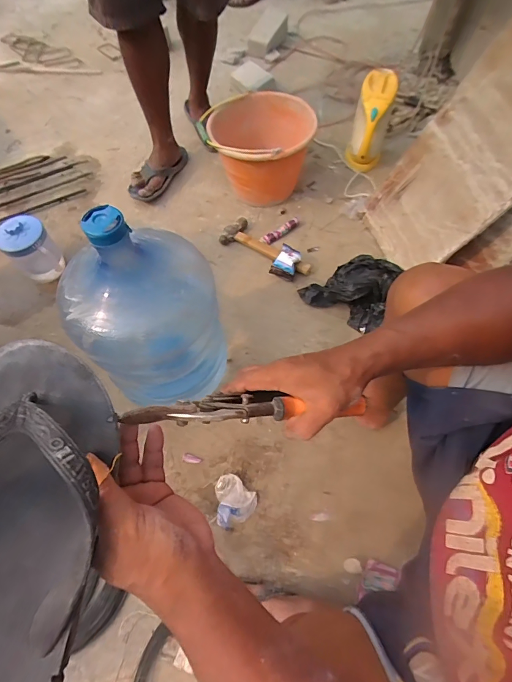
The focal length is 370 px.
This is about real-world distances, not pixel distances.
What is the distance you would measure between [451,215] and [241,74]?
4.005 feet

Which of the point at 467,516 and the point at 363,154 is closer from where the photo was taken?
the point at 467,516

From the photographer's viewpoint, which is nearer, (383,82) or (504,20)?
(383,82)

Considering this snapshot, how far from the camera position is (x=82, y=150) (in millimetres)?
1450

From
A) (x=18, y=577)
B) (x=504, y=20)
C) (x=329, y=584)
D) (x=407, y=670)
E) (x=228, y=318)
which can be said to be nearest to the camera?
(x=18, y=577)

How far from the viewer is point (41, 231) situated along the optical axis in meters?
0.99

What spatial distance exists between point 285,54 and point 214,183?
929mm

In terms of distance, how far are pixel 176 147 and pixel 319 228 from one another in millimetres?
587

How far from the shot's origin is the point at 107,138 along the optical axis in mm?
1459

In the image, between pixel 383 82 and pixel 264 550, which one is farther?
pixel 383 82

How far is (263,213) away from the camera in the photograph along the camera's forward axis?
1187 millimetres

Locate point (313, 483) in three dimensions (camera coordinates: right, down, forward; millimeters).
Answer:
(129, 318, 823)

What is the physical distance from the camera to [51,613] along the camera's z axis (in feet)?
0.72

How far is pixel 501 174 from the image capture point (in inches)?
31.51

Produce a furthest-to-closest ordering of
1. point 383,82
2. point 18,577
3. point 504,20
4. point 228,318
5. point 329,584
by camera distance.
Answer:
1. point 504,20
2. point 383,82
3. point 228,318
4. point 329,584
5. point 18,577

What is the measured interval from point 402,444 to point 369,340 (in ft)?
1.94

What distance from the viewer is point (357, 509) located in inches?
31.41

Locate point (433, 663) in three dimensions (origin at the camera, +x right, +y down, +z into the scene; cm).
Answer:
(15.0, 27.1, 31.0)

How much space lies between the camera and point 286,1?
1933mm

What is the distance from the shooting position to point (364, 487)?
0.82 m

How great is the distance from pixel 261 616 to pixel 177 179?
1314 mm

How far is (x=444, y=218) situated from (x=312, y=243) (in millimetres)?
358

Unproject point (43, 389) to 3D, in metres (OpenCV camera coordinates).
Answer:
(-0.149, 0.034, 0.258)
